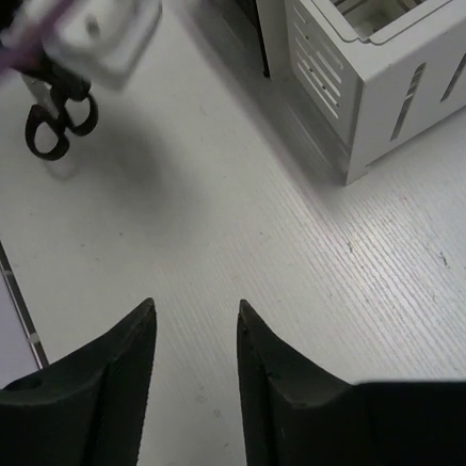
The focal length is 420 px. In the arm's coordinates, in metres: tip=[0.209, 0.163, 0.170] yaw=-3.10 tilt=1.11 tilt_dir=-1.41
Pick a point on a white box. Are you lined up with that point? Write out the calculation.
White box: at (387, 66)
Where the gripper would land if lowered straight down: (254, 329)
Gap right in the image ≈ 0.077 m
Gap up in the image ≈ 0.106 m
Image right, in the arm's axes = (cos(yaw), sin(yaw)) = (cos(-3.10), sin(-3.10)) = (-0.999, -0.042)
Image up, in the arm's axes = (-sin(yaw), cos(yaw)) = (0.042, -0.999)
Move = gap right × image right + gap up × image up = 0.077 × (-0.999, -0.042) + 0.106 × (0.042, -0.999) = (-0.072, -0.109) m
New position = tip + move = (0.209, 0.163) + (-0.072, -0.109) = (0.137, 0.054) m
Distance to move = √((-0.072)² + (-0.109)²) = 0.131 m
Lined up (within 0.02 m)? 0.131 ≥ 0.02, so no
